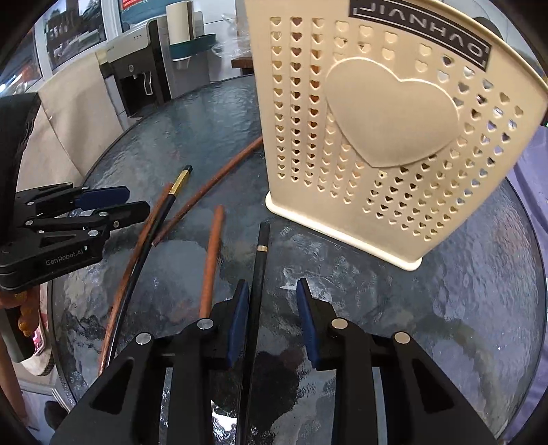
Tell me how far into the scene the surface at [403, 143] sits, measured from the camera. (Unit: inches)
Estimated at 2.8 in.
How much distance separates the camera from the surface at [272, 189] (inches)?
Its depth is about 5.9 in.
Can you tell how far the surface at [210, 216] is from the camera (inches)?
Depth: 6.5 in.
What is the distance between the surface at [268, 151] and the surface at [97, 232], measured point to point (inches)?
Just about 4.5 in.
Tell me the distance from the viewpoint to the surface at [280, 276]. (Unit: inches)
Close to 5.4 in.
